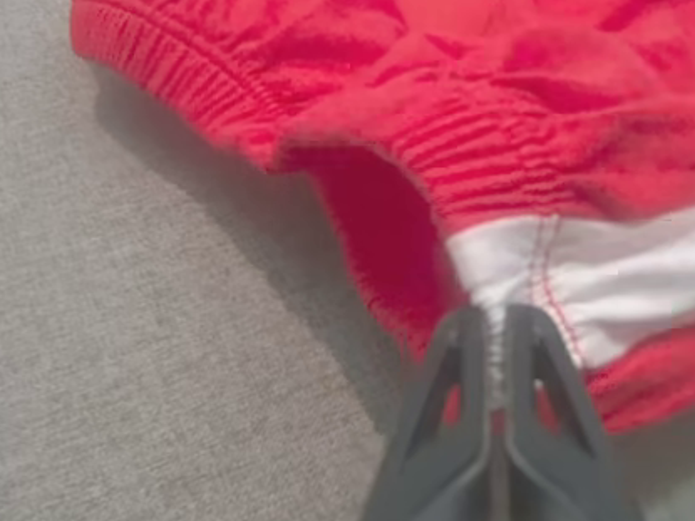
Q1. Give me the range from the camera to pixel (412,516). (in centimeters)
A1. 7.2 cm

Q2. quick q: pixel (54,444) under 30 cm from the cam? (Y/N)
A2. Y

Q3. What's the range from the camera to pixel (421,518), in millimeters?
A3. 72 mm

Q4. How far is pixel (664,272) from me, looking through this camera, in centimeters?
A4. 12.3 cm

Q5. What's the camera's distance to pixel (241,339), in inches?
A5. 7.1 in

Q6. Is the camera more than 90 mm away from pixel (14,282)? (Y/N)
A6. Y

